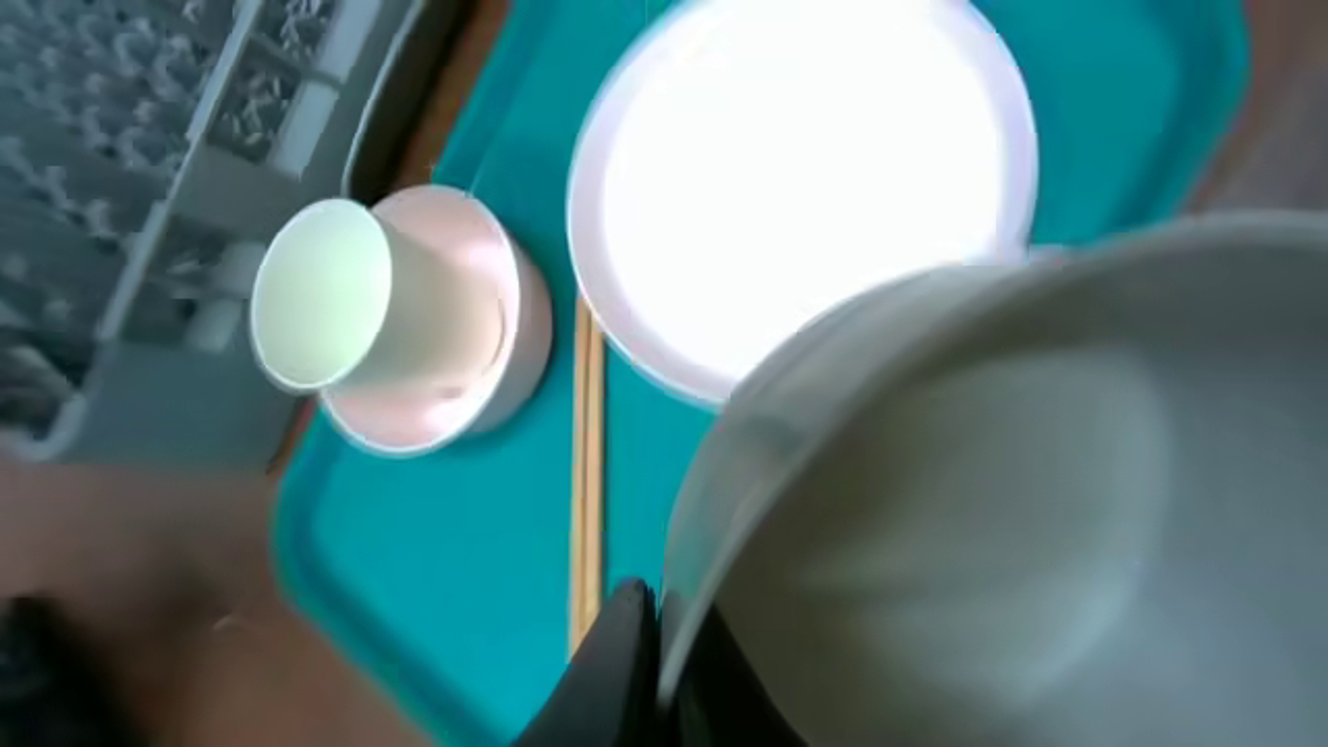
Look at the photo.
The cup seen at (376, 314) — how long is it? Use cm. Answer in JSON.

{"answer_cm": 10}

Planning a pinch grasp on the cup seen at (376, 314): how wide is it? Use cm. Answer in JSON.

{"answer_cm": 7}

